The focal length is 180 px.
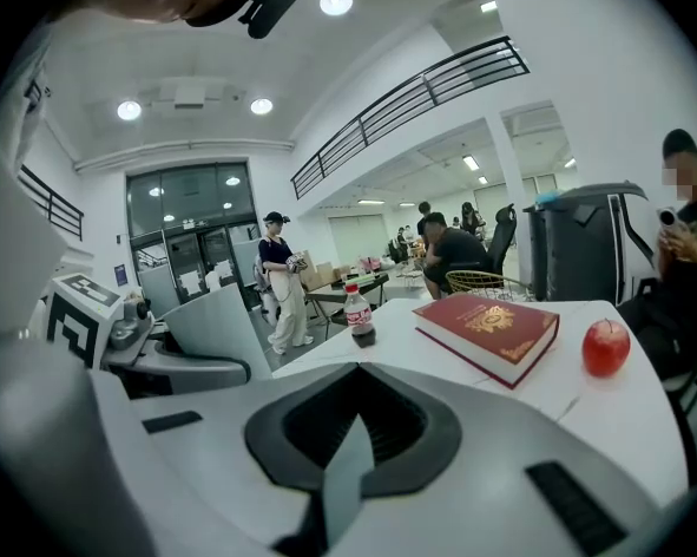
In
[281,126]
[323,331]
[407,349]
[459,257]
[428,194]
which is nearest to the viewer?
[407,349]

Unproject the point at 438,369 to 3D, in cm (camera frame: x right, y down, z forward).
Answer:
(16.1, 16.6, 27.9)

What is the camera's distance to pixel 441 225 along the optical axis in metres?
1.600

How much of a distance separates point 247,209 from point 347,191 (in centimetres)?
295.8

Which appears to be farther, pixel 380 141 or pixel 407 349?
pixel 380 141

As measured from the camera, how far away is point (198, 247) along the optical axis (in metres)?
3.858

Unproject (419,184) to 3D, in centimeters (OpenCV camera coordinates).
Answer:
(204.0, -274.0, 462.3)

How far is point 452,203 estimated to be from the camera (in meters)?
5.564

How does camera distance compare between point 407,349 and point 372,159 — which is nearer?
point 407,349

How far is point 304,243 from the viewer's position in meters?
5.550

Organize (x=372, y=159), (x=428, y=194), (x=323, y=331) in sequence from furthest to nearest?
(x=428, y=194), (x=372, y=159), (x=323, y=331)

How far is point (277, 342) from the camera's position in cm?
209.8

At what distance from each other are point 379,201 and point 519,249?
453.6cm

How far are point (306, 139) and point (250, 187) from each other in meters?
2.138

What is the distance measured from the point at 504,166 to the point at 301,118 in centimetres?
507.5

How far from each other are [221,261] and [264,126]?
395.5 cm

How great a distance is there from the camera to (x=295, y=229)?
5336 millimetres

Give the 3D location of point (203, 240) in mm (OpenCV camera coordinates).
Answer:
(-3818, -1007, 3932)

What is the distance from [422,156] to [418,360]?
3.936 meters

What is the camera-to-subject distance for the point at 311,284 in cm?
536.8

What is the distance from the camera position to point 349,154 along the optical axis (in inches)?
136.00

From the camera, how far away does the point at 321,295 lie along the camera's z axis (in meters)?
1.527

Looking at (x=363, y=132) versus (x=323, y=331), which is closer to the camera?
(x=323, y=331)
